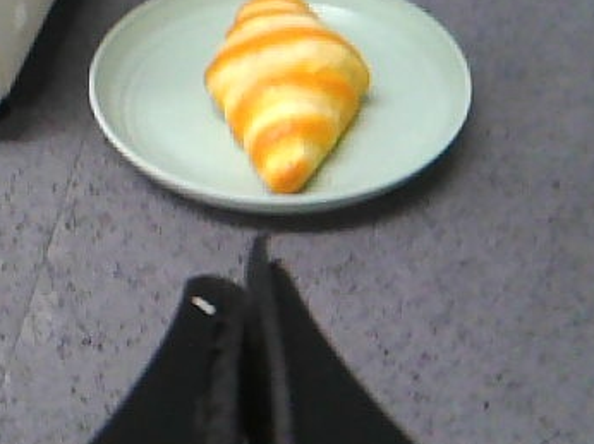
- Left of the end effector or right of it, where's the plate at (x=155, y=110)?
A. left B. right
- A
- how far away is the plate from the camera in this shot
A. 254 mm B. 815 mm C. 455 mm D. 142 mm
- C
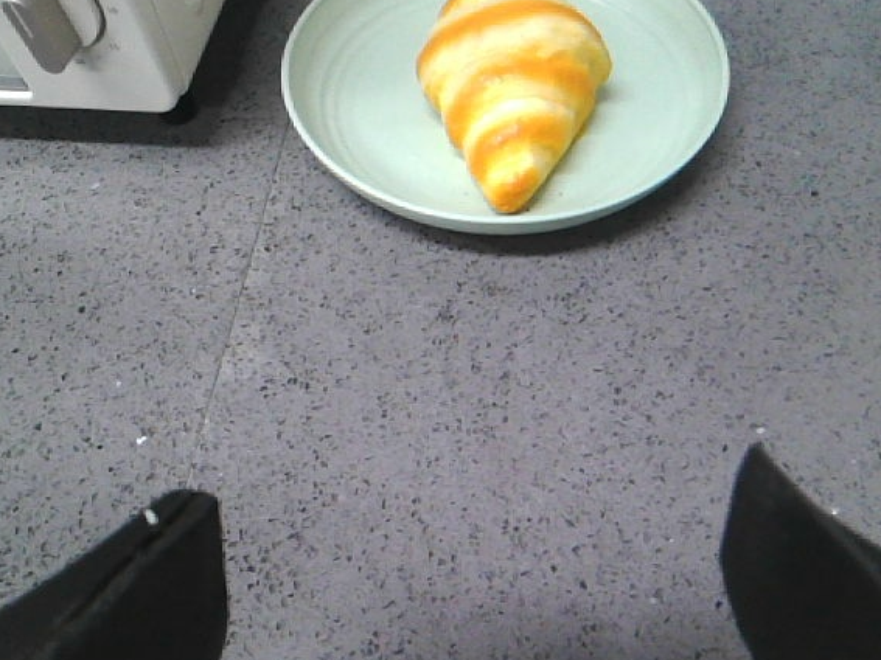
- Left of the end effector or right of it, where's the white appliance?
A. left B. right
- A
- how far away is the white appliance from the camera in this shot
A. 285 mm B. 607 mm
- A
